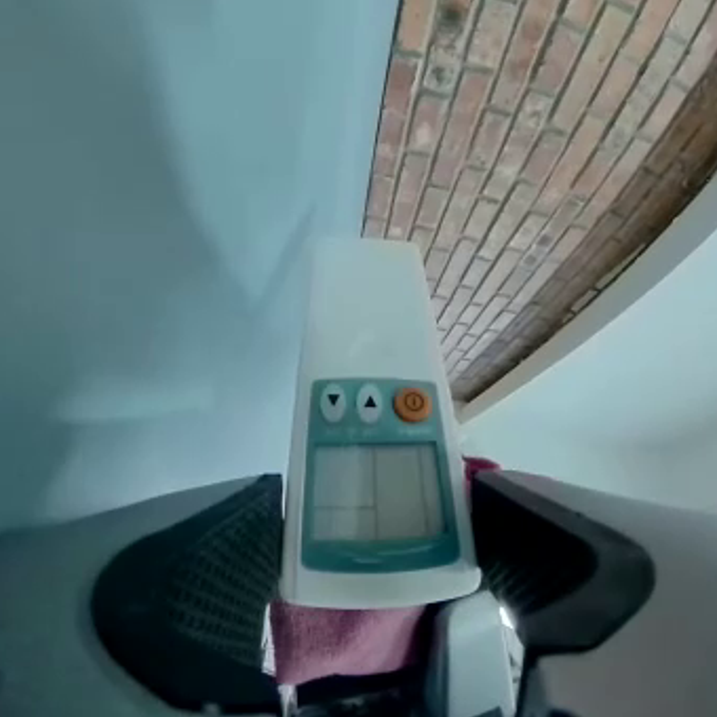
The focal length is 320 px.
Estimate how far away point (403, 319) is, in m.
0.110
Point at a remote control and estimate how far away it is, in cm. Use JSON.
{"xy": [370, 441], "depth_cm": 9.1}
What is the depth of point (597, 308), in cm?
74.8
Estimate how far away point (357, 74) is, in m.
0.253
